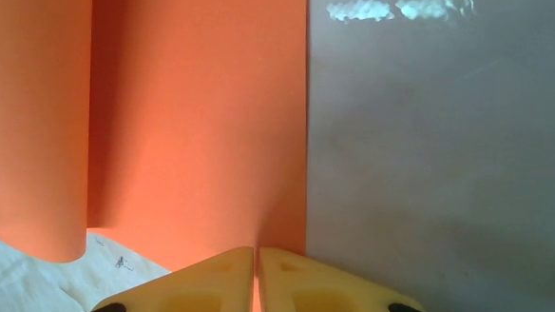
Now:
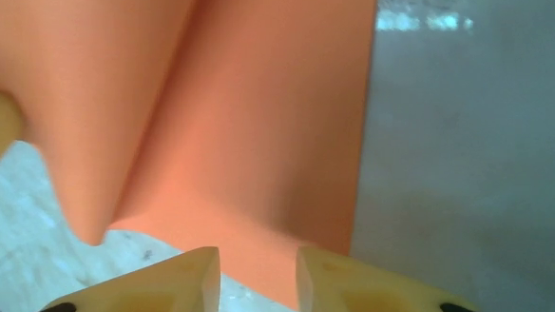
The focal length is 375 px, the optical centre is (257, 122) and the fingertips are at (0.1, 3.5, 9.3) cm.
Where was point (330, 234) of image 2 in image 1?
[289, 234]
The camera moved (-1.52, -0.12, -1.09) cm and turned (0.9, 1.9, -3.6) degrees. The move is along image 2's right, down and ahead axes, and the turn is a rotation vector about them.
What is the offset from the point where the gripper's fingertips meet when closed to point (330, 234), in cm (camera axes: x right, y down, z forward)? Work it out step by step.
Match in image 1: (289, 234)
Lens distortion: small
Without the rotation = (289, 234) rotated by (-0.9, -1.9, 3.6) degrees = (269, 242)
Parallax in x = 269 - 330 = -61 px
Pixels from centre = 269 - 257 = 12 px
Depth = (focal length * move right - pixels from centre * move ahead) / parallax = (375 * (-1.52) - 12 * (-1.09)) / (-61) = (-570 - (-13.08)) / (-61) = -556.92 / (-61) = 9.1 cm
Right of the camera = (x - centre x) * depth / focal length = (330 - 257) * 9.1 / 375 = 1.8 cm
Down from the camera = (y - centre y) * depth / focal length = (234 - 122) * 9.1 / 375 = 2.7 cm
Offset = (right, down, depth) - fingertips = (1.8, 2.7, 9.1) - (0.1, 3.5, 9.3) = (1.7, -0.8, -0.2) cm
Between the fingers? yes
